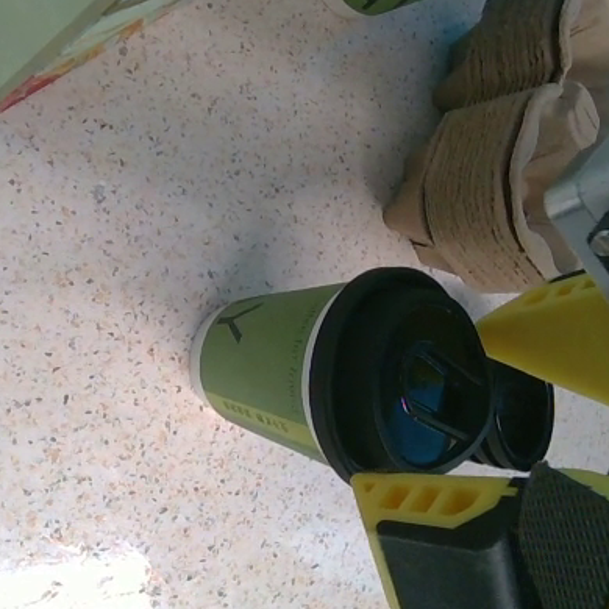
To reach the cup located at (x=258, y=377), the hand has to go right.
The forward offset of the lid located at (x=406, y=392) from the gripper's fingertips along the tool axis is 10.9 cm.
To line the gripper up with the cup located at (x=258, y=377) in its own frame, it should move 1.3 cm to the right and 7.9 cm down.
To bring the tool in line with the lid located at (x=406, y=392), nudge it right.
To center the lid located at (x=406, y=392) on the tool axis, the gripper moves 6.4 cm to the right and 6.4 cm down.
